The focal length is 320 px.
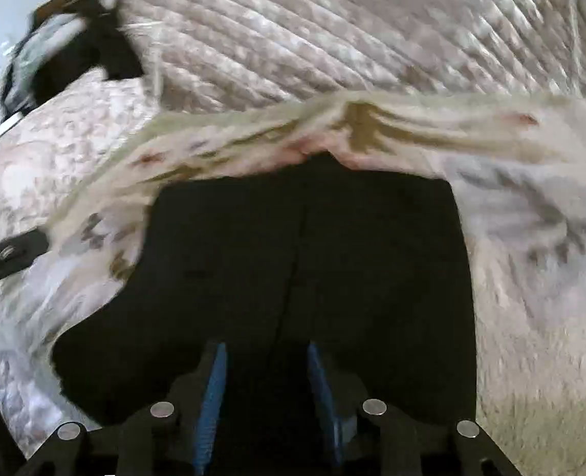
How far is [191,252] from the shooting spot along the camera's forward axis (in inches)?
7.02

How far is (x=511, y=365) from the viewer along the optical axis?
10.8cm

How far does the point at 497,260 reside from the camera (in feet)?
0.504

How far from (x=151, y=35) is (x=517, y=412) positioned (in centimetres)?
71.7

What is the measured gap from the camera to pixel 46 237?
164 mm

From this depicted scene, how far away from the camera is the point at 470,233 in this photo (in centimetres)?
17.6

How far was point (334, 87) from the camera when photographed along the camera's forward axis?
0.471m

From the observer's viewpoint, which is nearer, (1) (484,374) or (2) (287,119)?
(1) (484,374)

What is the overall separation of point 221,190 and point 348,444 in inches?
7.20

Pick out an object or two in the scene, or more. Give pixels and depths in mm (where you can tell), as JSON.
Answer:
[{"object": "black pants", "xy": [302, 259], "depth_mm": 157}, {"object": "floral blanket", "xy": [562, 244]}]

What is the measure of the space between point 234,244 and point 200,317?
47 millimetres

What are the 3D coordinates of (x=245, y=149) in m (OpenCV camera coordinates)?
(-0.055, -0.108, 0.369)

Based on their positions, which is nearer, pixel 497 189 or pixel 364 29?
pixel 497 189

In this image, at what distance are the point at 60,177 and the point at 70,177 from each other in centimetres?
1.9

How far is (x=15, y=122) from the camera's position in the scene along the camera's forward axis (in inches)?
14.55

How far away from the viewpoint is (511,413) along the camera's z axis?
92 millimetres

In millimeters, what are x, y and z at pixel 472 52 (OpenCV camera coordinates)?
(280, -290, 364)

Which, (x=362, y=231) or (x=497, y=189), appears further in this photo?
(x=497, y=189)
